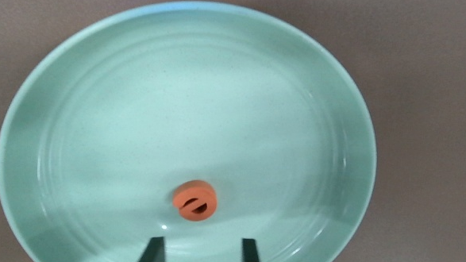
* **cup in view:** nope
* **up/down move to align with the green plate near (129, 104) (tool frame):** 8.1 cm up
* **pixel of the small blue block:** no small blue block visible
